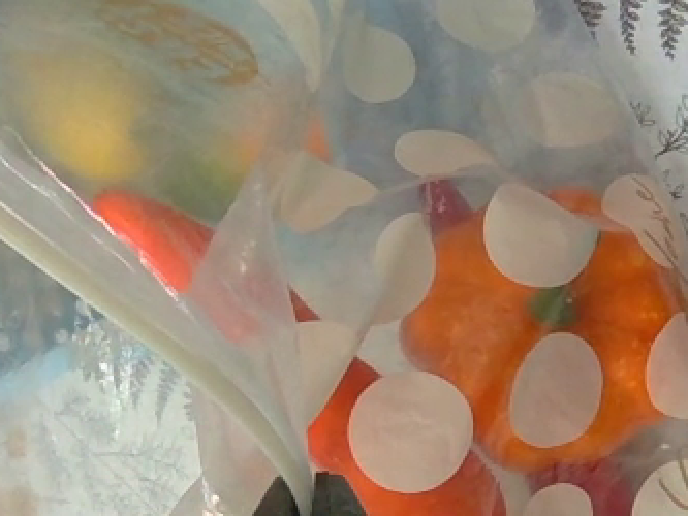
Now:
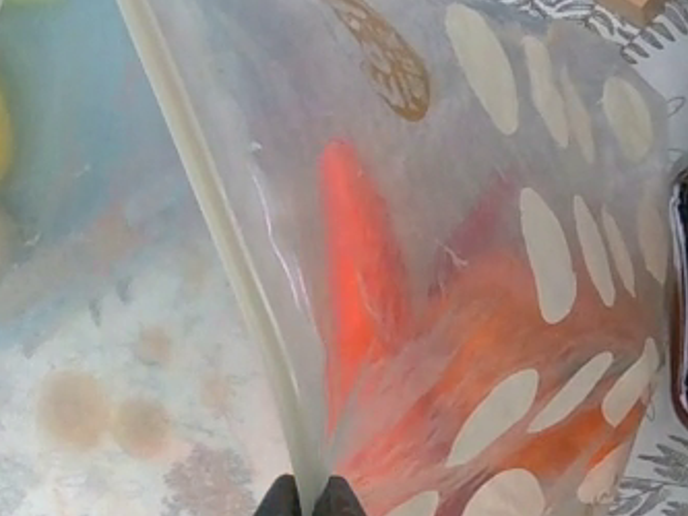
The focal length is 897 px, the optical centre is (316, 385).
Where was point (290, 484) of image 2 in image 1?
moved
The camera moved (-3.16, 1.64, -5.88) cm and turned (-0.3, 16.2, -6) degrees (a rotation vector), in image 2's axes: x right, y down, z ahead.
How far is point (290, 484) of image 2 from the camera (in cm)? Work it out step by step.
Same point in image 1: it moved, so can't triangulate
Estimated depth ≈ 13.9 cm
